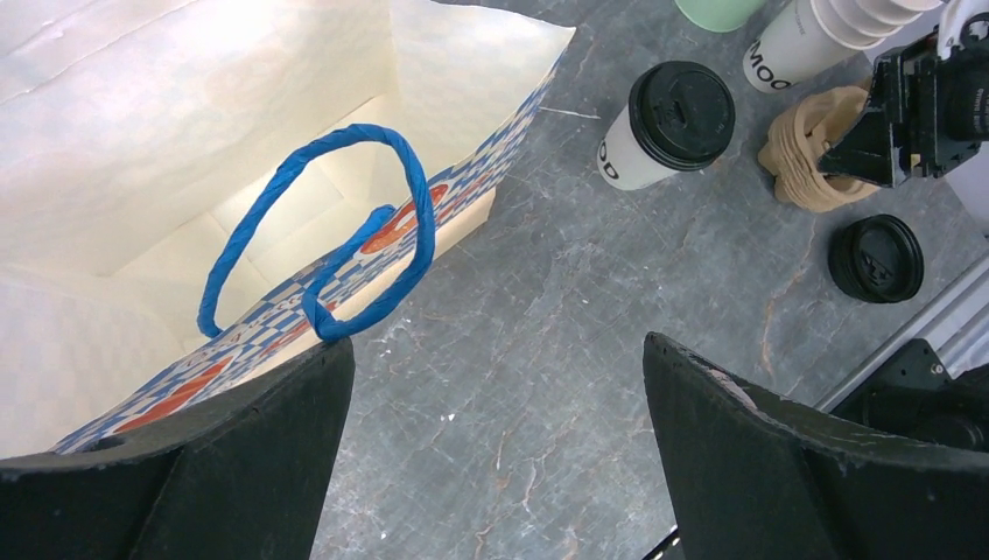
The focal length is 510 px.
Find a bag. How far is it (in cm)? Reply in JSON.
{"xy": [166, 93], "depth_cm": 25.4}
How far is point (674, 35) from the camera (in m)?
0.539
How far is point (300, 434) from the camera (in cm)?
10.9
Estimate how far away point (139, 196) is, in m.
0.314
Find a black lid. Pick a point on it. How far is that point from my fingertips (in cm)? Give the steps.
Where the fingertips would meet: at (496, 344), depth ≈ 14.9 cm
Black lid: at (681, 104), depth ≈ 38.9 cm
Forward = object depth - fingertip depth = 38.9 - 14.9 = 24.0 cm
Right of the fingertips ≈ 14.1 cm
Down from the fingertips ≈ -15.6 cm
Straight-line distance = sqrt(forward^2 + right^2 + down^2) = sqrt(24.0^2 + 14.1^2 + (-15.6)^2) = 31.9 cm
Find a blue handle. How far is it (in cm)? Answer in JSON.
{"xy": [331, 329], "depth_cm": 13.6}
